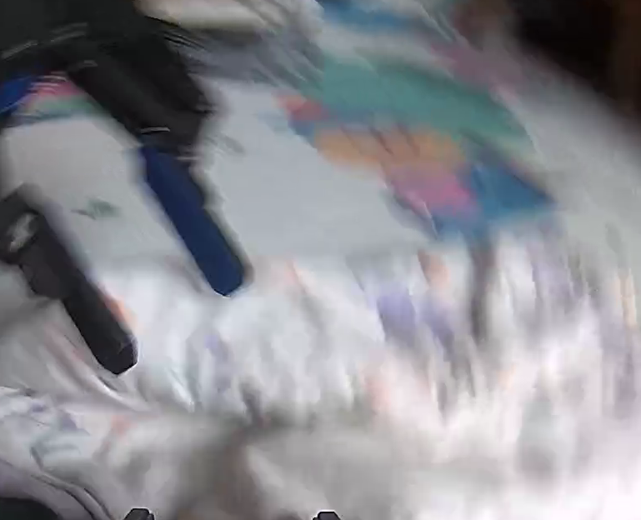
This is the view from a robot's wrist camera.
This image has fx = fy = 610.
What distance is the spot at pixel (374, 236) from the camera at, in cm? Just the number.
41.3
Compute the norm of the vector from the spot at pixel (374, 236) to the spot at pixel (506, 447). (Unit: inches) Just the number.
8.3
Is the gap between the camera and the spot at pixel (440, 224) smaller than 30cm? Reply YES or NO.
NO.
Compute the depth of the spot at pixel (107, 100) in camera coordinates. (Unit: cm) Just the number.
21.6
